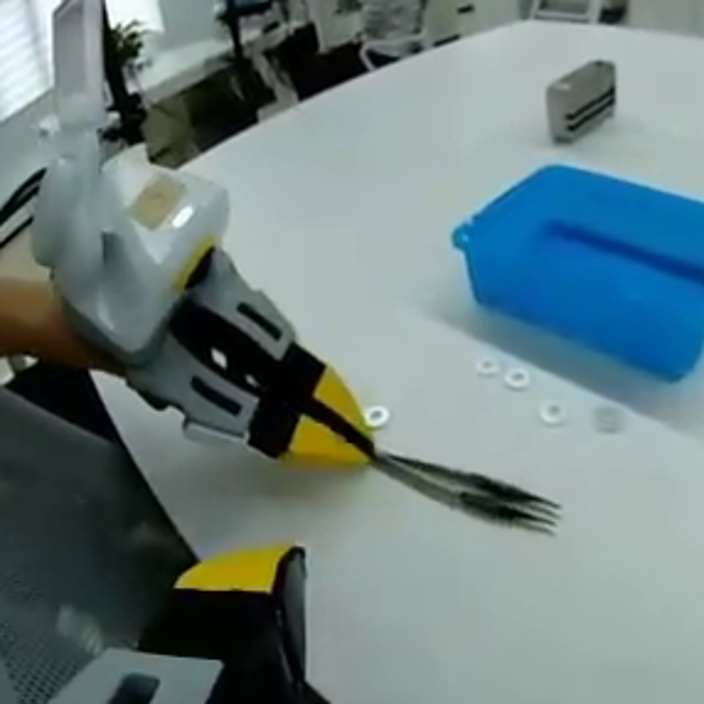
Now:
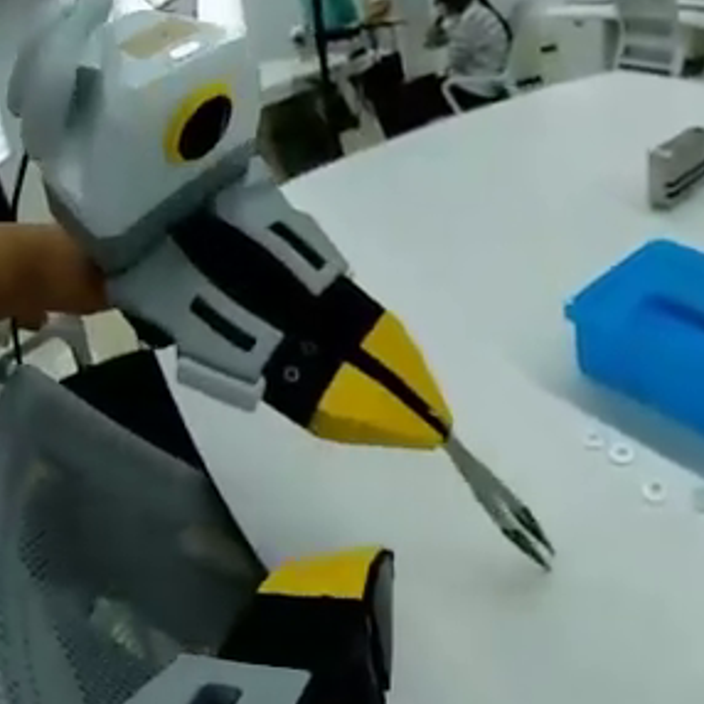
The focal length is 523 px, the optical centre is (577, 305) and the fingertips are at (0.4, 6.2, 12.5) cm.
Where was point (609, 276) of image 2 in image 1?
[500, 203]
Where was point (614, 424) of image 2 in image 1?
[510, 350]
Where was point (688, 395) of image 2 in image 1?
[581, 312]
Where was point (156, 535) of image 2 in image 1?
[75, 509]
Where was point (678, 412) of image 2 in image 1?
[576, 333]
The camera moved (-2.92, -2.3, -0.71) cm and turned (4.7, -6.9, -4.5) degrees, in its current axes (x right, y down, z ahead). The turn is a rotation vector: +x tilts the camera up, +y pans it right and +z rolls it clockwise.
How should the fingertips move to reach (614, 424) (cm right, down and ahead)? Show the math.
Match in image 1: (510, 350)
Lens distortion: small
Without the rotation = (510, 350) rotated by (-4.7, 6.9, 4.5) degrees = (568, 390)
Shift in x = 568 - 614 = -46 px
Pixels from centre = 568 - 577 = -9 px
Depth = (focal length * move right - pixels from centre * move ahead) / shift = (523 * (-2.92) - (-9) * (-0.71)) / (-46) = (-1527.16 - 6.39) / (-46) = -1533.55 / (-46) = 33.3 cm
Right of the camera ≈ 2.4 cm
Down from the camera ≈ 7.8 cm
Offset = (right, down, depth) - fingertips = (2.4, 7.8, 33.3) - (0.4, 6.2, 12.5) = (2.0, 1.6, 20.8) cm
If I closed now, would that point be between the fingertips? no
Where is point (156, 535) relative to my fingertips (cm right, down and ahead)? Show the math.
Match in image 1: (75, 509)
Lens distortion: too large to triangulate
Depth by eye ≈ 20.3 cm
Right of the camera ≈ -24.0 cm
Down from the camera ≈ 13.1 cm
Offset = (right, down, depth) - fingertips = (-24.0, 13.1, 20.3) - (0.4, 6.2, 12.5) = (-24.4, 6.9, 7.8) cm
If I closed now, would that point be between the fingertips? no
